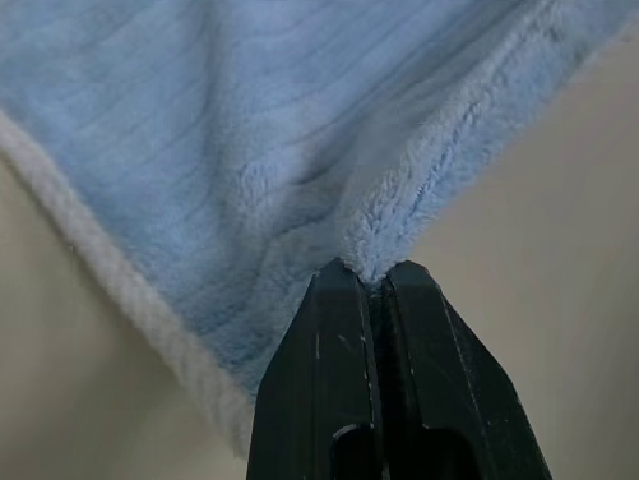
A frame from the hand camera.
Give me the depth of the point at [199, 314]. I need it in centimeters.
11.4 centimeters.
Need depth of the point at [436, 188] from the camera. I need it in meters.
0.088 meters.
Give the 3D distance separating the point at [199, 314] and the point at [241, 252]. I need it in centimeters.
1.7 centimeters.
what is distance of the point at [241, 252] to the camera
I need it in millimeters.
119 millimeters.
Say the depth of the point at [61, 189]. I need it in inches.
5.3 inches.
